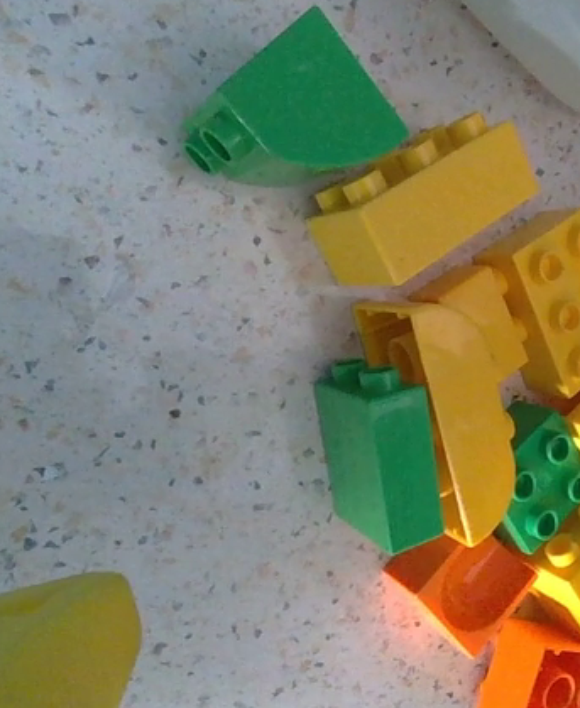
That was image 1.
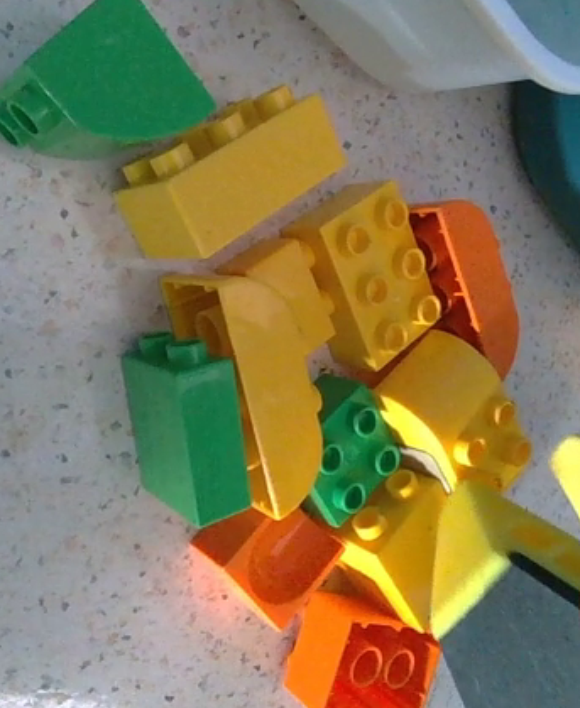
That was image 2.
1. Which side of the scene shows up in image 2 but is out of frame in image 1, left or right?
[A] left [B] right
B
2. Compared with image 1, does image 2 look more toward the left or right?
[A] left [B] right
B
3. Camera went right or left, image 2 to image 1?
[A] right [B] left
B
